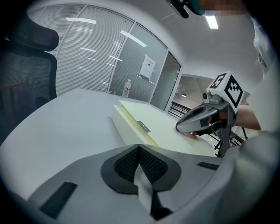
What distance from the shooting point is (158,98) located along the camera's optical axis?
200.2 cm

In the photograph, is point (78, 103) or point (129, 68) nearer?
point (78, 103)

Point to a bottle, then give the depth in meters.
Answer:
[126, 88], 0.702 meters

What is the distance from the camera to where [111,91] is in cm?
116.8

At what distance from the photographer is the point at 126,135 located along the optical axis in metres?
0.15

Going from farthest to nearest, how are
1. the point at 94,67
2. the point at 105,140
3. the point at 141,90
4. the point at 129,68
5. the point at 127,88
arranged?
the point at 141,90 → the point at 129,68 → the point at 94,67 → the point at 127,88 → the point at 105,140

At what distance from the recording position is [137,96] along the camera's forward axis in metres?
1.50

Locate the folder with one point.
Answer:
(166, 131)

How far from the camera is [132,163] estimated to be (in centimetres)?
8.8

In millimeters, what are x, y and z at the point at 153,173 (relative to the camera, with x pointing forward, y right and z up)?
(67, 18, -79)

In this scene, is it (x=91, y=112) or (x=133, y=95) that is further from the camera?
(x=133, y=95)

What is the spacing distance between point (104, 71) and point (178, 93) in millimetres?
4999

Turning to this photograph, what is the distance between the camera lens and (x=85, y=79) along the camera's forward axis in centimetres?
84.5

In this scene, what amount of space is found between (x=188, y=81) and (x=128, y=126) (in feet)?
15.56

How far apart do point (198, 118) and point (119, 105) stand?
0.24 metres

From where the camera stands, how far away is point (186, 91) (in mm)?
4077

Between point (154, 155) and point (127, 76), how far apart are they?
138.1cm

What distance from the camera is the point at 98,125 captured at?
0.575ft

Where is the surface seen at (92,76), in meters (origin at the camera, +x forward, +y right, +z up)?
(0.889, -0.774, 0.599)
